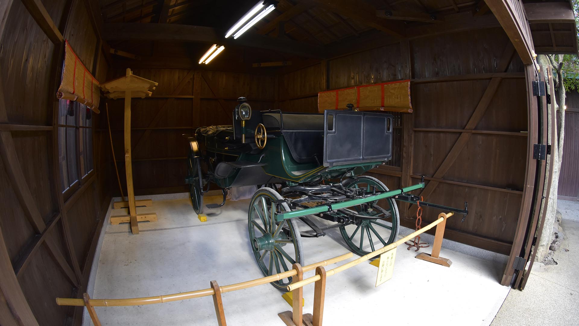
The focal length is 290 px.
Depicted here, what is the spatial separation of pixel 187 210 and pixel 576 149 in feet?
25.7

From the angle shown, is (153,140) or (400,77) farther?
(153,140)

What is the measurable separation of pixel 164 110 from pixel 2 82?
5.23m

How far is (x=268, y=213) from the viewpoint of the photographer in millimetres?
3008

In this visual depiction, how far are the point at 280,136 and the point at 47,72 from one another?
194 cm

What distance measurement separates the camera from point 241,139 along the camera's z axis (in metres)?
3.57

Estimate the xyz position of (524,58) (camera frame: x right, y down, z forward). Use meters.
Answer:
(2.22, -0.99, 2.77)

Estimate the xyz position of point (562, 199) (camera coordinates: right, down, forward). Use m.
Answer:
(5.72, 0.76, 6.14)

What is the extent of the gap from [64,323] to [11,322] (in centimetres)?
94

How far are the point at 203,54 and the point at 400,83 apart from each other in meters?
4.11

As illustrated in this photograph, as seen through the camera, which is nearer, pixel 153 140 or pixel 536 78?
pixel 536 78

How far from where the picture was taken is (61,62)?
2.18 m

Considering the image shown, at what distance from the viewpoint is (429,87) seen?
420 centimetres

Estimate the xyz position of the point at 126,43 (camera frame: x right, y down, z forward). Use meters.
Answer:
(-3.36, -2.45, 6.02)

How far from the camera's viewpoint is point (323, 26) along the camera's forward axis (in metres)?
5.39

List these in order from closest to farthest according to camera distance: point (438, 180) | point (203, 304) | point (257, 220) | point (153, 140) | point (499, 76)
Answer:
point (203, 304) → point (499, 76) → point (438, 180) → point (257, 220) → point (153, 140)

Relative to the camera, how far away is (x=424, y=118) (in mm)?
4316

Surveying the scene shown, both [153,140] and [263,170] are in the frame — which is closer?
[263,170]

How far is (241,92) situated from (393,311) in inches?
233

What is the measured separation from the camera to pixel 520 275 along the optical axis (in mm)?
3059

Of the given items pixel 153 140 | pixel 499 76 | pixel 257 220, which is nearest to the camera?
pixel 499 76

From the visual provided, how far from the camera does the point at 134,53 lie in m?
6.18

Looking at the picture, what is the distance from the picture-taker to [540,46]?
340 centimetres
